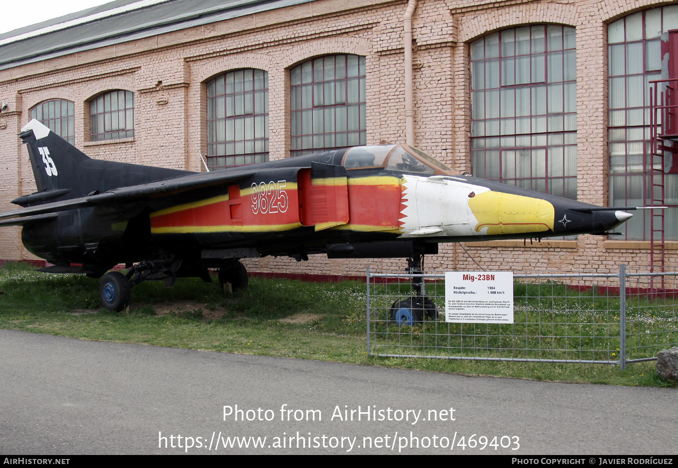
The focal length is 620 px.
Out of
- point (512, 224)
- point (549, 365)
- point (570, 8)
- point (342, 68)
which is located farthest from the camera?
point (342, 68)

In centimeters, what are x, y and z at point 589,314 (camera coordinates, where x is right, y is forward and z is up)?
(359, 891, -116)

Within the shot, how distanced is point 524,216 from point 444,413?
3.87 m

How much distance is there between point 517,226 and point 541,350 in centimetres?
178

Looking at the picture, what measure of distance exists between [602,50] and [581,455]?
35.7 ft

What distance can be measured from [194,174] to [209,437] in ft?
27.0

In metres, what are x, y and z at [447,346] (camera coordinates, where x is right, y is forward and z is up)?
(1.34, 7.68, -1.40)

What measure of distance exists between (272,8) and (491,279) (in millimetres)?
12400

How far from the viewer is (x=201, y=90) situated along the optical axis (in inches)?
728

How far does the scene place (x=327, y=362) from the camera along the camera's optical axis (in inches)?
289

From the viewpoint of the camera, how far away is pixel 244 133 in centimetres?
1809

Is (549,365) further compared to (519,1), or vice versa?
(519,1)

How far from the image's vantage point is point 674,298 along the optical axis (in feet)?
38.3

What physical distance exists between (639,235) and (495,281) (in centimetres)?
736

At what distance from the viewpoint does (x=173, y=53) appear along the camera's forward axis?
740 inches

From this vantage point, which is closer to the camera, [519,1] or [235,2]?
[519,1]

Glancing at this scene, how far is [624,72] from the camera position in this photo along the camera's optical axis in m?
13.0

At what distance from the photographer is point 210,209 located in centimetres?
1096

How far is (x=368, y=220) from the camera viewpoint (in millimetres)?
9391

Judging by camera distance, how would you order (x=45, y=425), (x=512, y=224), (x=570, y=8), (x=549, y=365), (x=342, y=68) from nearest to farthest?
(x=45, y=425), (x=549, y=365), (x=512, y=224), (x=570, y=8), (x=342, y=68)

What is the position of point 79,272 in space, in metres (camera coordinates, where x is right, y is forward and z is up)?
(-5.48, 13.08, -0.82)

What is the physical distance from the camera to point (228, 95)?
60.1 feet

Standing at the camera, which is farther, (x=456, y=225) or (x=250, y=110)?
(x=250, y=110)
